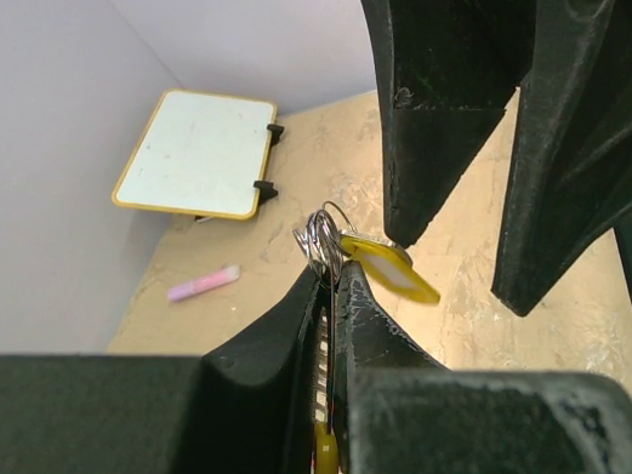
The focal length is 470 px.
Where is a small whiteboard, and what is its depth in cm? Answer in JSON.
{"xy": [198, 160], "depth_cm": 76.9}
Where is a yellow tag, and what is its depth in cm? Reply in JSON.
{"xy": [383, 262], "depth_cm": 14.6}
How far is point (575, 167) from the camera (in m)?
0.112
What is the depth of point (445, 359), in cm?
47.1
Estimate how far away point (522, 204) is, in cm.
11.1
